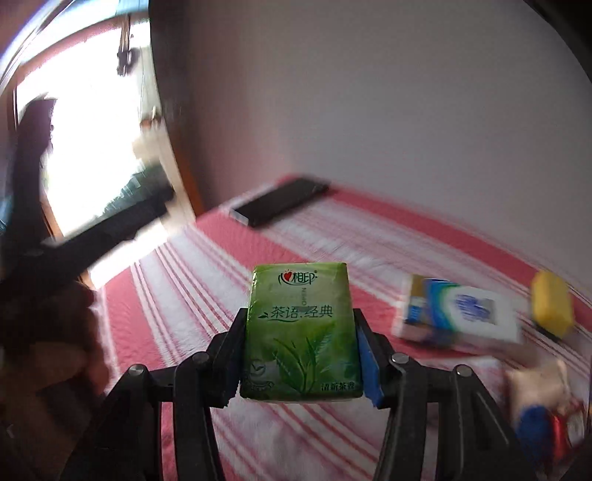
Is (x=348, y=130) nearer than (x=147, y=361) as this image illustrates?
No

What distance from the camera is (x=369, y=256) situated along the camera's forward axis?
0.250m

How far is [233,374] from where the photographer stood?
7.7 cm

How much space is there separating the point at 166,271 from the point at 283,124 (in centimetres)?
43.0

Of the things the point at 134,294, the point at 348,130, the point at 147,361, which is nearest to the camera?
the point at 147,361

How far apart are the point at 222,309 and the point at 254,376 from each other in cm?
14.5

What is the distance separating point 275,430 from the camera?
0.122 meters

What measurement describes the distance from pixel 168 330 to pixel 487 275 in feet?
1.199

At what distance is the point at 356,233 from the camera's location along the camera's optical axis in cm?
28.6

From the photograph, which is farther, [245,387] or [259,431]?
[259,431]

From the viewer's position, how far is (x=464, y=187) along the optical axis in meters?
0.256

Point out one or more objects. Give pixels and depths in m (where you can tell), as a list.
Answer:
- yellow block (551, 303)
- striped bedspread (229, 296): 0.229 m

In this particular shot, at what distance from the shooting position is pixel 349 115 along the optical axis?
35.5 cm

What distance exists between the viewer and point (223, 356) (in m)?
0.077

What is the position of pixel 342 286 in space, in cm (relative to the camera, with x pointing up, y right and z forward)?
(-1.6, 2.3, 10.9)

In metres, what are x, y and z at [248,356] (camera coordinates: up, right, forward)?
(-0.044, -0.020, 0.089)

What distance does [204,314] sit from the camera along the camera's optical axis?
0.708 feet

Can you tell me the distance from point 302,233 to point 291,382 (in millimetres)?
233
